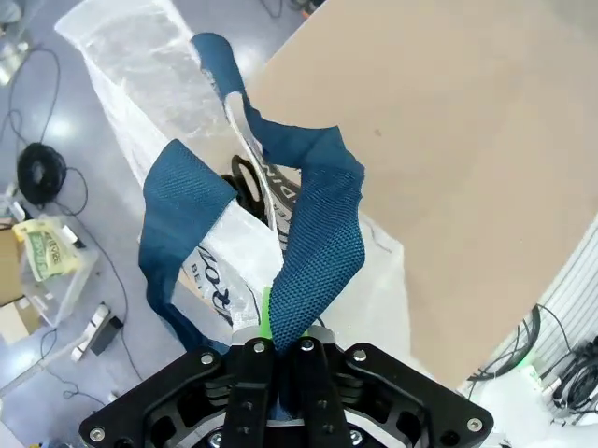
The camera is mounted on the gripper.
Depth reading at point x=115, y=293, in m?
~1.52 m.
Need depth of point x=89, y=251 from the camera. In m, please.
~1.49 m.
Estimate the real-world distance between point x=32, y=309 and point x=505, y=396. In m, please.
~2.13 m.
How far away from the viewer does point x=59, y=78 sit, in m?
~1.37 m.
